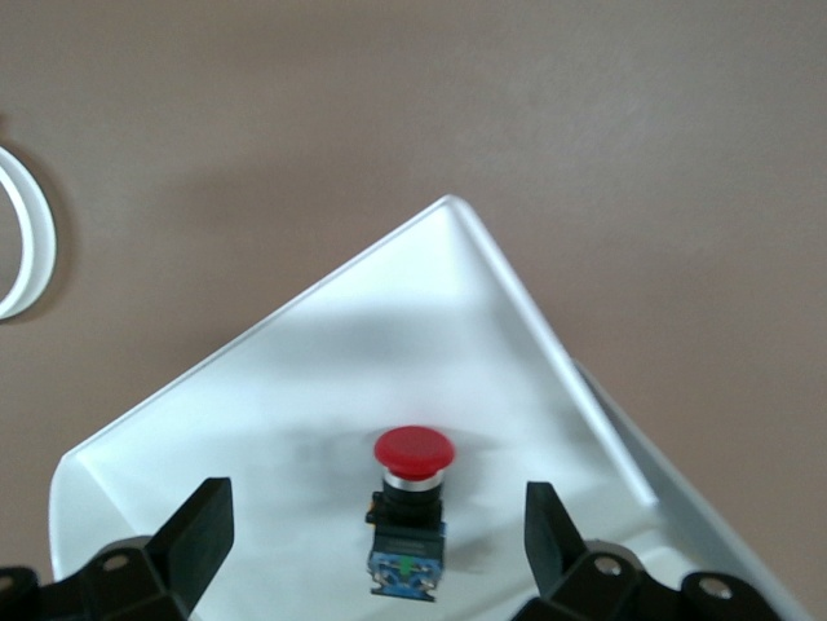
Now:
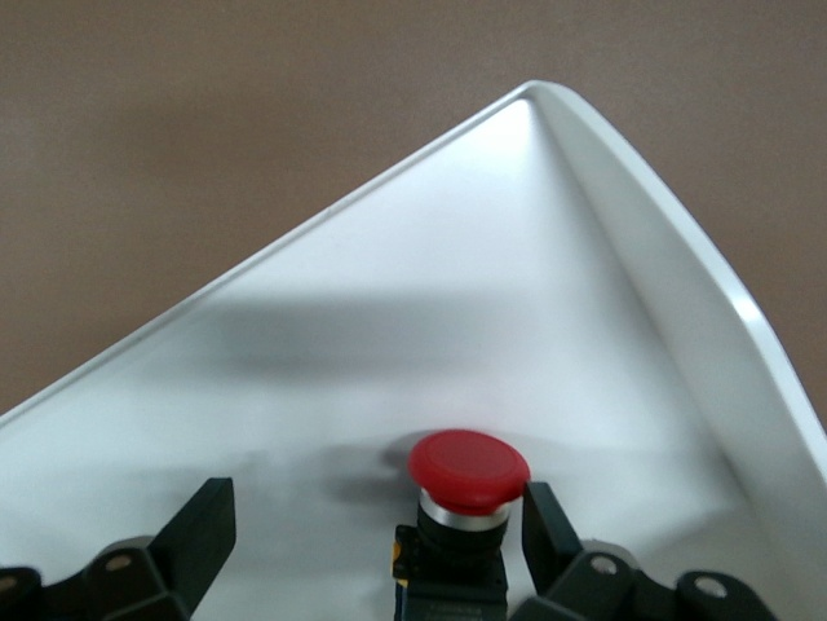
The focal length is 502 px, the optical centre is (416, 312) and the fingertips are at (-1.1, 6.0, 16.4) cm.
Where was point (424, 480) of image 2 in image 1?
[384, 459]
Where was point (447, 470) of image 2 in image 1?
[399, 452]
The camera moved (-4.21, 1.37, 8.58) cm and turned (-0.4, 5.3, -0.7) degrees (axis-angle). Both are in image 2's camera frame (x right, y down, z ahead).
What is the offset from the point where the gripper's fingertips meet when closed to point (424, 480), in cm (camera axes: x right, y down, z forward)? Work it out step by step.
Same point in image 1: (384, 459)
Lens distortion: small
Corrected for the turn = (384, 459) rotated by (0.4, -5.3, 0.7) degrees = (335, 456)
Parallax in x = 335 - 424 = -89 px
Pixels from centre = 335 - 416 = -81 px
Depth = (focal length * move right - pixels from centre * move ahead) / parallax = (502 * (-4.21) - (-81) * 8.58) / (-89) = (-2113.42 - (-694.98)) / (-89) = -1418.44 / (-89) = 15.9 cm
Right of the camera = (x - centre x) * depth / focal length = (424 - 416) * 15.9 / 502 = 0.3 cm
Down from the camera = (y - centre y) * depth / focal length = (480 - 312) * 15.9 / 502 = 5.3 cm
From the fingertips = (right, down, depth) - fingertips = (0.3, 5.3, 15.9) - (-1.1, 6.0, 16.4) = (1.4, -0.7, -0.5) cm
Is that point where the fingertips would close? yes
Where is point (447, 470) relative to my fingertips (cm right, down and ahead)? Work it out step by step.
Same point in image 1: (399, 452)
Lens distortion: small
Corrected for the turn = (399, 452) rotated by (0.4, -5.3, 0.7) degrees = (351, 449)
Parallax in x = 351 - 447 = -96 px
Pixels from centre = 351 - 416 = -65 px
Depth = (focal length * move right - pixels from centre * move ahead) / parallax = (502 * (-4.21) - (-65) * 8.58) / (-96) = (-2113.42 - (-557.7)) / (-96) = -1555.72 / (-96) = 16.2 cm
Right of the camera = (x - centre x) * depth / focal length = (447 - 416) * 16.2 / 502 = 1.0 cm
Down from the camera = (y - centre y) * depth / focal length = (470 - 312) * 16.2 / 502 = 5.1 cm
From the fingertips = (right, down, depth) - fingertips = (1.0, 5.1, 16.2) - (-1.1, 6.0, 16.4) = (2.1, -0.9, -0.2) cm
Is that point where the fingertips would close? maybe
